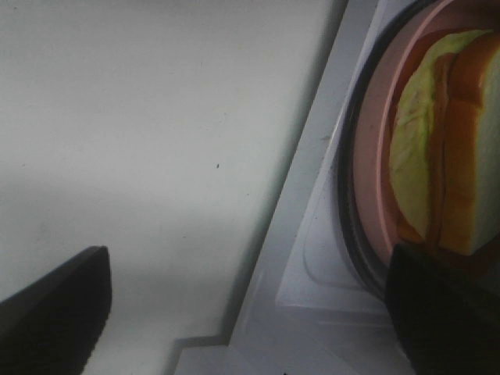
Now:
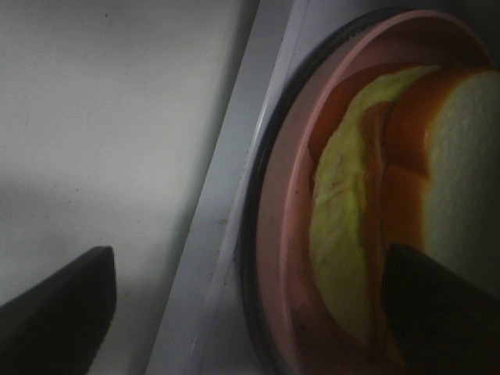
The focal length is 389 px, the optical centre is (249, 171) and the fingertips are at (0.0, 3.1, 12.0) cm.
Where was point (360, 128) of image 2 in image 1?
[432, 71]
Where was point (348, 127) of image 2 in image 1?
[423, 70]
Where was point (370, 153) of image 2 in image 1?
[439, 89]
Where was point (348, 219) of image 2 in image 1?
[418, 139]
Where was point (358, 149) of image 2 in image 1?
[430, 87]
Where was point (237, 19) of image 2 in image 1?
out of view
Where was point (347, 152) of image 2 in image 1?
[422, 89]
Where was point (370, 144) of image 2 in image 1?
[439, 83]
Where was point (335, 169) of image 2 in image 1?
[412, 100]
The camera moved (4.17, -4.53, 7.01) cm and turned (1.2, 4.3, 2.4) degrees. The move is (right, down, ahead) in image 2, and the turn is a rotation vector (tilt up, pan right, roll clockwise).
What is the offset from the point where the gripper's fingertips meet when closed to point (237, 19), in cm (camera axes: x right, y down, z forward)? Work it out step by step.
Same point in image 1: out of view, so can't triangulate
Estimated depth ≈ 22.2 cm
Right of the camera = (x - centre x) · depth / focal length = (237 - 249) · 22.2 / 389 = -0.7 cm
Down from the camera = (y - centre y) · depth / focal length = (19 - 171) · 22.2 / 389 = -8.7 cm
From the fingertips = (right, down, depth) - fingertips = (-0.7, -8.7, 22.2) - (0.0, 3.1, 12.0) = (-0.7, -11.8, 10.2) cm
Would closing now pinch that exact spot? no
